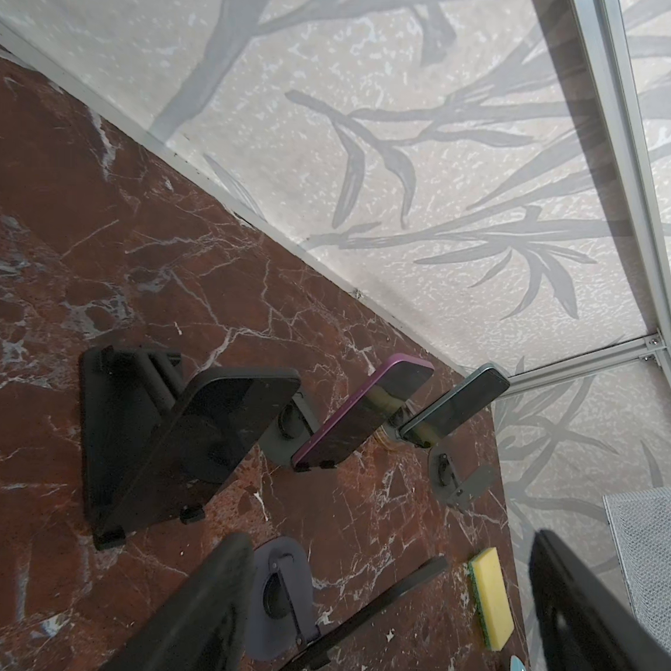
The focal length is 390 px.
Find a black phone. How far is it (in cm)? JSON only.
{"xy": [462, 402], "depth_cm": 49.6}
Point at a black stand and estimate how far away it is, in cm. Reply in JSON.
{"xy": [170, 434], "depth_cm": 20.9}
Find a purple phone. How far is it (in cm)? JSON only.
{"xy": [404, 372], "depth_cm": 34.2}
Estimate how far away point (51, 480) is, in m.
0.25
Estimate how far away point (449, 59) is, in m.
0.37
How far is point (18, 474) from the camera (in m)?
0.24
